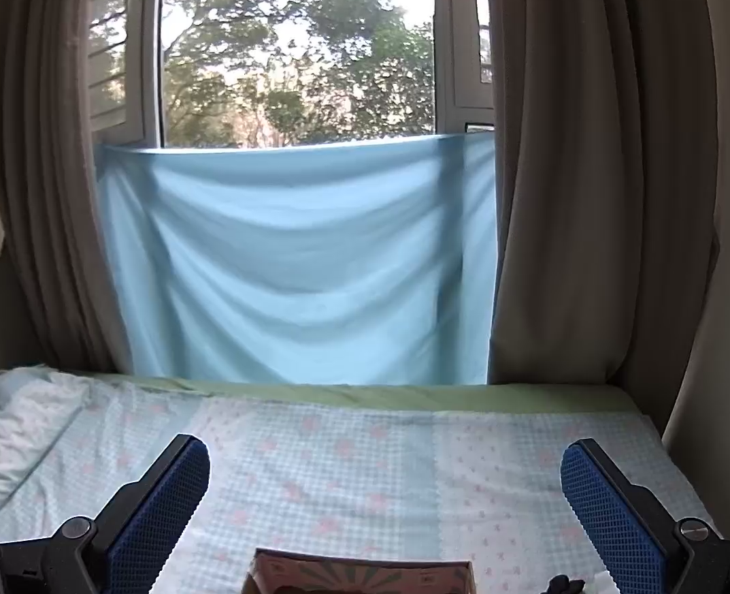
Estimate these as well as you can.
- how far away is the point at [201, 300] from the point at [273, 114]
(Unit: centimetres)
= 62.4
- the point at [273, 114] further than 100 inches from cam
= no
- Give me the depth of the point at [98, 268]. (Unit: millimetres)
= 1088
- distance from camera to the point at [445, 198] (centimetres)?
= 110.5
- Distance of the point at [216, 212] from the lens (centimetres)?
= 118.0
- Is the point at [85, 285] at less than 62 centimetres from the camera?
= no
